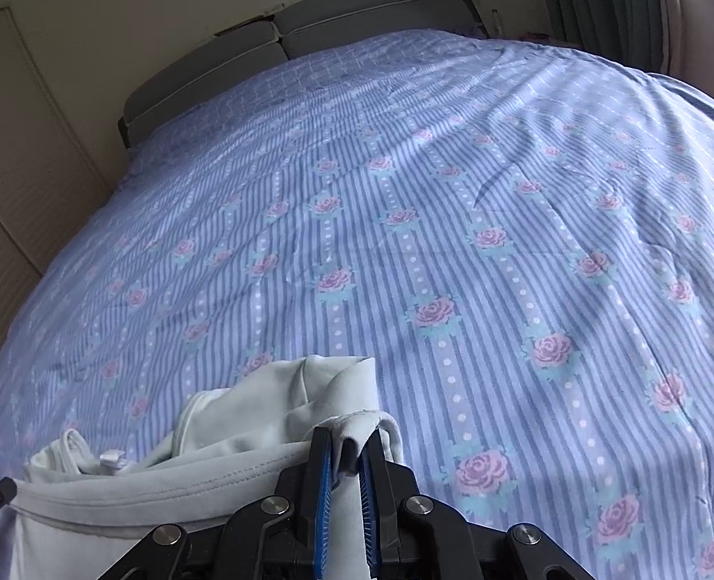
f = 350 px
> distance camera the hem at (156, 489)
122 mm.
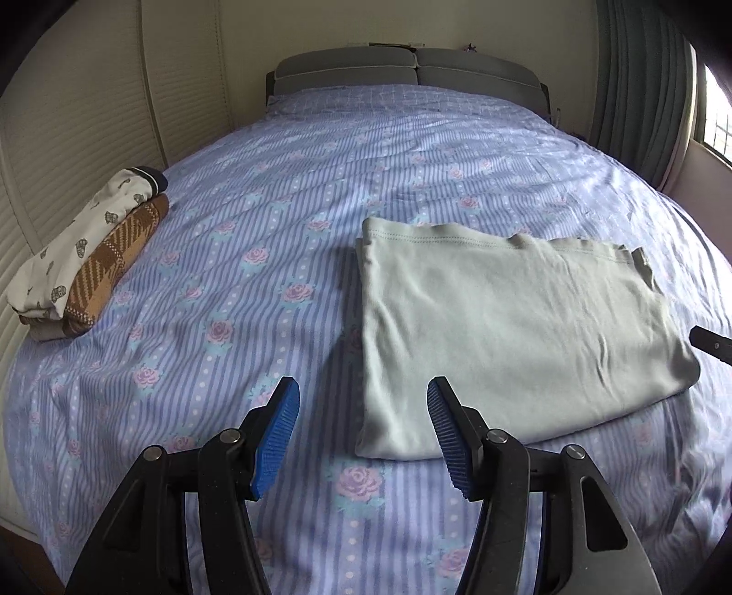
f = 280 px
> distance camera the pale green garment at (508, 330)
170 mm.
